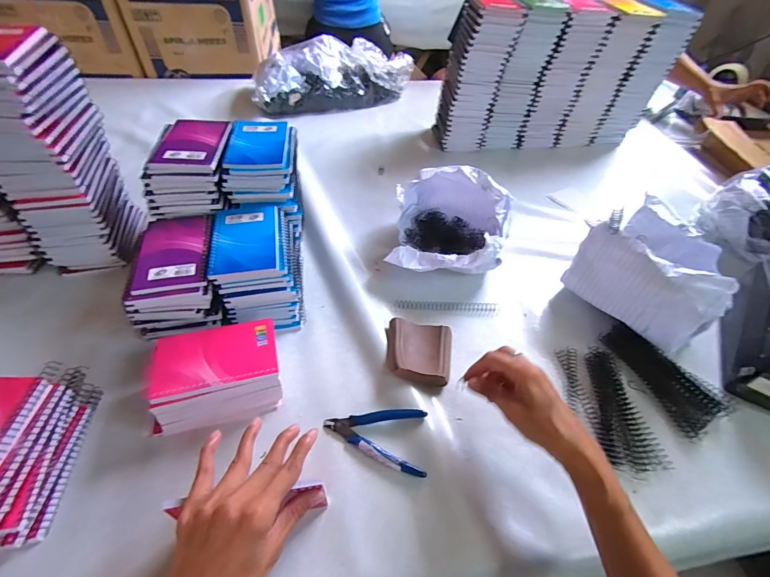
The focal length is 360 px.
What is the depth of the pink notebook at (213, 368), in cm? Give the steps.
Edges: (148, 374), (276, 348)
Actual span ~ 15.0 cm
Apparent span = sqrt((276 - 148)**2 + (374 - 348)**2) = 131 px
Depth = focal length * actual span / apparent span = 360 * 15.0 / 131 = 41.2 cm
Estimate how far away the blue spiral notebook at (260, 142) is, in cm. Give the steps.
Edges: (225, 146), (290, 146)
Actual span ~ 9.6 cm
Apparent span = 290 - 225 = 65 px
Depth = focal length * actual span / apparent span = 360 * 9.6 / 65 = 53.2 cm
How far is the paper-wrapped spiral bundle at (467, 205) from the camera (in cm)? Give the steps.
Edges: (399, 219), (510, 219)
Actual span ~ 18.3 cm
Apparent span = 510 - 399 = 111 px
Depth = focal length * actual span / apparent span = 360 * 18.3 / 111 = 59.4 cm
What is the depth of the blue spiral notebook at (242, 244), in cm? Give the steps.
Edges: (208, 258), (286, 258)
Actual span ~ 10.4 cm
Apparent span = 286 - 208 = 78 px
Depth = focal length * actual span / apparent span = 360 * 10.4 / 78 = 48.0 cm
